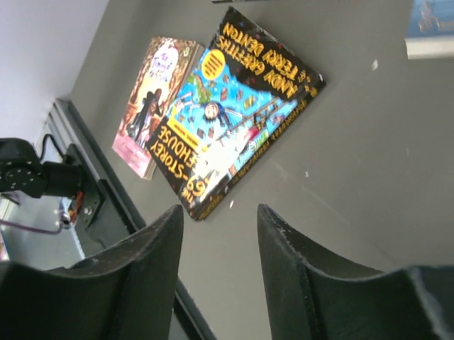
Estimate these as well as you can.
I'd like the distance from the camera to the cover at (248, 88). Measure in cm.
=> About 27.9 centimeters.
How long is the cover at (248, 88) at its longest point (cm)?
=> 19.4 centimeters, roughly.
